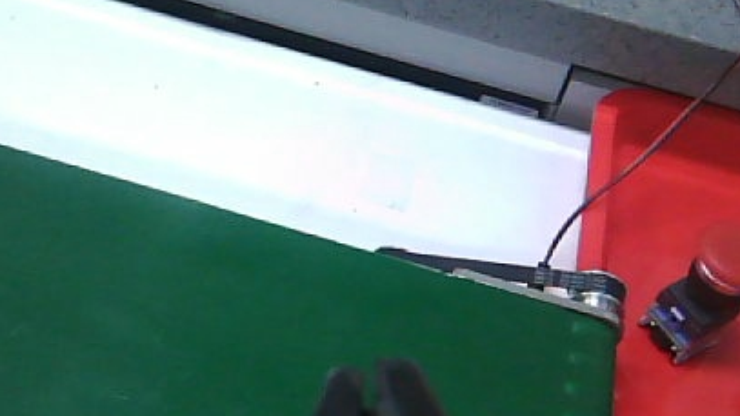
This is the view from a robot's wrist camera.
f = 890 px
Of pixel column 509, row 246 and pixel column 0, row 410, pixel column 509, row 246 is lower.
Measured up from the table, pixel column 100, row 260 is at 7.1 cm.
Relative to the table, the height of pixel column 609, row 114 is 2.9 cm.
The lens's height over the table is 39.0 cm.
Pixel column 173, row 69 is 0.0 cm above the table.
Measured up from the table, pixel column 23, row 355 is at 7.1 cm.
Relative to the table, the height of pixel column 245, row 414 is 6.9 cm.
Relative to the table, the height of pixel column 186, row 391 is 7.0 cm.
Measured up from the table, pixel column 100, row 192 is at 7.2 cm.
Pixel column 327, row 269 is 7.1 cm above the table.
